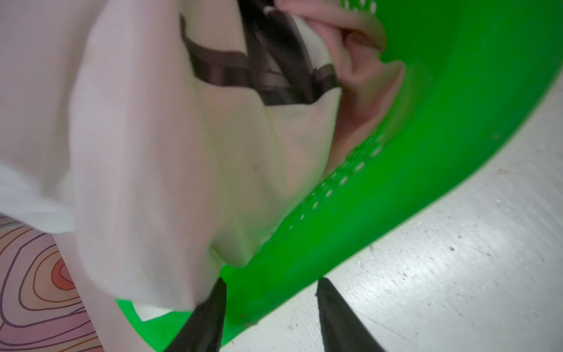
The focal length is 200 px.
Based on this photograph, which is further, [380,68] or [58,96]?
[380,68]

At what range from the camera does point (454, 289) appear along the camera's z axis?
0.128 metres

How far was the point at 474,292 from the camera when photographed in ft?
0.404

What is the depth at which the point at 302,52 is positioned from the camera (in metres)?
0.088

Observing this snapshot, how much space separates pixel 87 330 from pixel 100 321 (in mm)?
114

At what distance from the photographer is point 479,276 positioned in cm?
12.1

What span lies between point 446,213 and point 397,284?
59 millimetres

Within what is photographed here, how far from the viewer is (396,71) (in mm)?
88

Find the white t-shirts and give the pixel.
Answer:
(152, 152)

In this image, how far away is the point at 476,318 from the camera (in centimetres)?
12.5

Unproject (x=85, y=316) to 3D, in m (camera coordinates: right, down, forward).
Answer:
(-0.487, 0.350, 0.519)

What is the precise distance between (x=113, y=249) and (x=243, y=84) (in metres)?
0.067

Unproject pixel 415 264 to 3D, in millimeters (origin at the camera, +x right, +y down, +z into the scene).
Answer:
(101, 58, 136)

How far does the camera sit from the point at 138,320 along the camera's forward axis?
0.141 metres

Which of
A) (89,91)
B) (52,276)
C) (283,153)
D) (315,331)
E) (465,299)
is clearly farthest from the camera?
(52,276)

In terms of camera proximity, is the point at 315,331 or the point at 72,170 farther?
the point at 315,331

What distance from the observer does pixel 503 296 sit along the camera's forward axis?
117 mm
